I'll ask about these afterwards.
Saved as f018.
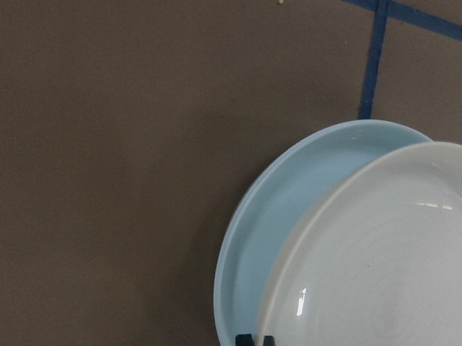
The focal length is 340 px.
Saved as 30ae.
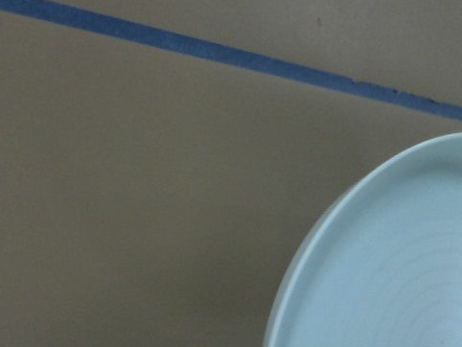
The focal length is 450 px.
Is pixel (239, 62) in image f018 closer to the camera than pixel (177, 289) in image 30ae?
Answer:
yes
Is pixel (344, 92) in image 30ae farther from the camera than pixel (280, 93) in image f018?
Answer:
yes
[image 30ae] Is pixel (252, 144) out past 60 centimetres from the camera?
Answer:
no
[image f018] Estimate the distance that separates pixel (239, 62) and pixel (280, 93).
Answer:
3.2 centimetres
